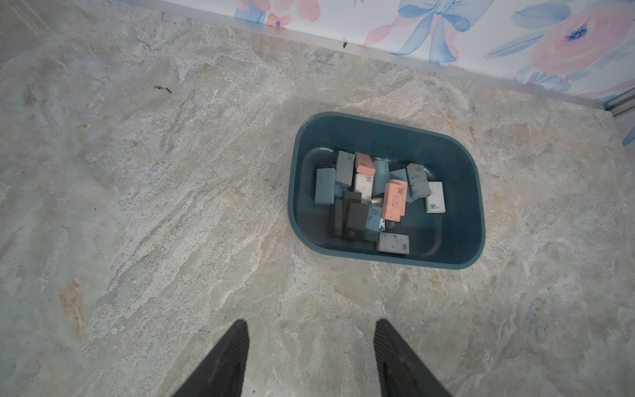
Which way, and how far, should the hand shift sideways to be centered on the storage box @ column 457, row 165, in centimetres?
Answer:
Should be 20.3 centimetres right.
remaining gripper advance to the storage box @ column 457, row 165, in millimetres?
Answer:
I'd say 238 millimetres.
